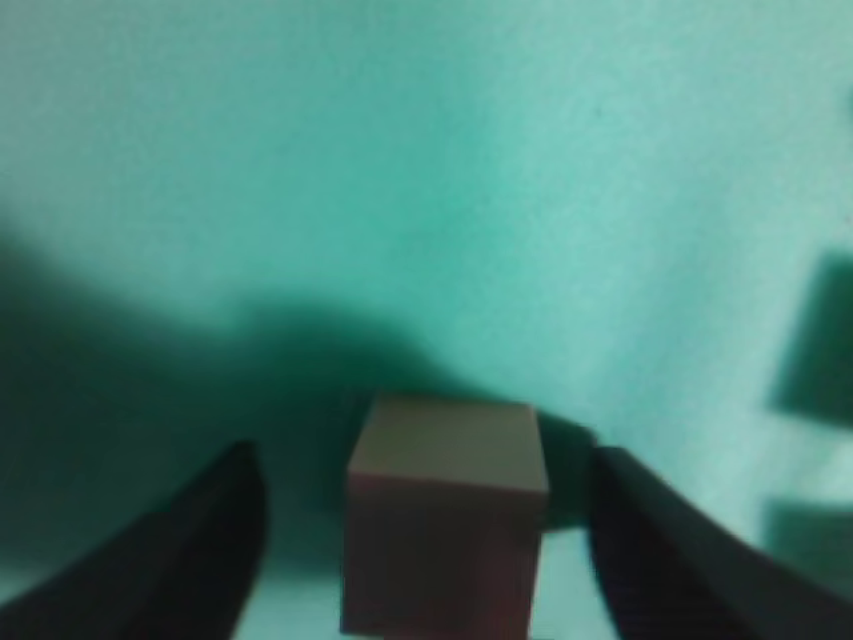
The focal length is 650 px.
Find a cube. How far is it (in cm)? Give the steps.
Location: (445, 474)
Endpoints: (346, 512), (543, 525)
Apparent span = sqrt((543 - 346)**2 + (525 - 512)**2) = 197 px
Real span ~ 2.8 cm
Depth = focal length * real span / apparent span = 650 * 2.8 / 197 = 9.2 cm
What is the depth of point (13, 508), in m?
0.137
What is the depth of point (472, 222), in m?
0.117
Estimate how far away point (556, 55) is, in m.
0.110
